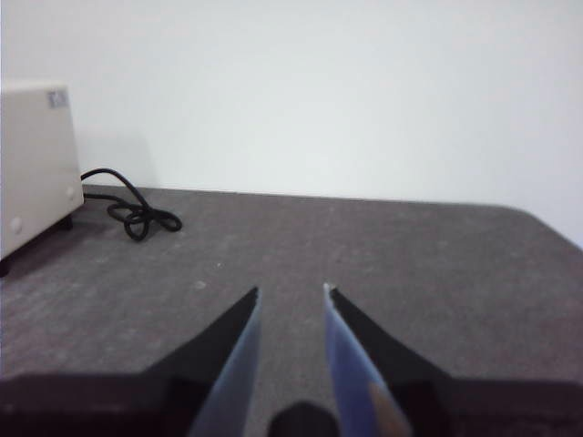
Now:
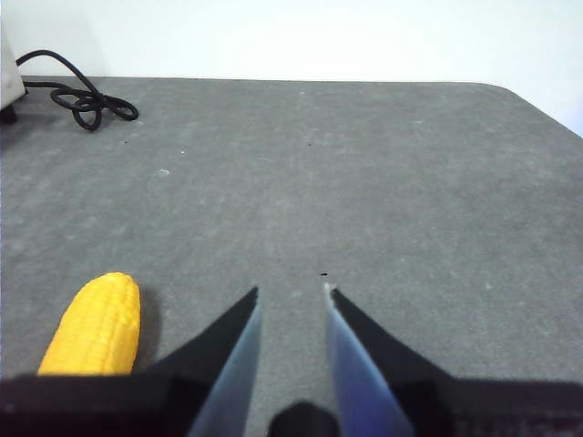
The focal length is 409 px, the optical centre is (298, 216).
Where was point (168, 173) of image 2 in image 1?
[204, 286]
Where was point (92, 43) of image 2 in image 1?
[147, 160]
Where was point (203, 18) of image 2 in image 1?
[246, 143]
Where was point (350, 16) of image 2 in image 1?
[377, 145]
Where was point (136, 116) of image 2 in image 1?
[179, 228]
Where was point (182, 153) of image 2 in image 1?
[219, 266]
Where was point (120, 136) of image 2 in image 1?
[164, 246]
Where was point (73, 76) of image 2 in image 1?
[126, 188]
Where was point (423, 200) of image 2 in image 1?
[450, 327]
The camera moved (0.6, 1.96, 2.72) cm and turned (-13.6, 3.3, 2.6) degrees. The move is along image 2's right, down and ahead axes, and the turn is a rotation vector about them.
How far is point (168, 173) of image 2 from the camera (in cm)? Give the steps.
In image 1: (204, 286)
Lens distortion: small
With the camera's turn undone = (204, 286) rotated by (13.6, -3.3, -2.6) degrees = (181, 193)
Parallax in y = 193 − 173 = 20 px
Pixels from centre = 193 − 216 = -23 px
Depth = (focal length × move down − pixels from centre × move ahead) ÷ parallax = (409 × 1.96 − (-23) × 2.72) ÷ 20 = (801.64 − (-62.56)) ÷ 20 = 864.2 ÷ 20 = 43.2 cm
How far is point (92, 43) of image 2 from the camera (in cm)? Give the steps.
In image 1: (147, 160)
Lens distortion: small
With the camera's turn undone = (147, 160) rotated by (13.6, -3.3, -2.6) degrees = (104, 61)
Parallax in y = 61 − 43 = 18 px
Pixels from centre = 61 − 216 = -155 px
Depth = (focal length × move down − pixels from centre × move ahead) ÷ parallax = (409 × 1.96 − (-155) × 2.72) ÷ 18 = (801.64 − (-421.6)) ÷ 18 = 1223.24 ÷ 18 = 68.0 cm
